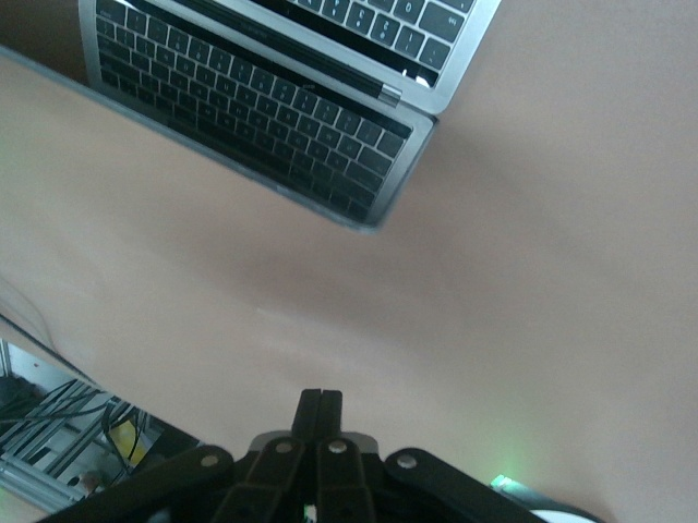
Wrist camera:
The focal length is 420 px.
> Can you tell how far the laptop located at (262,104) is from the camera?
I'd say 33 cm.
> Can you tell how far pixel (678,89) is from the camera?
I'd say 26 cm.
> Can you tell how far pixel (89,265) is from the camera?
I'd say 50 cm.
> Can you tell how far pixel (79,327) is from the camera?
I'd say 57 cm.
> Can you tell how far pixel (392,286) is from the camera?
I'd say 40 cm.
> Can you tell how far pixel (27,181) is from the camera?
I'd say 46 cm.
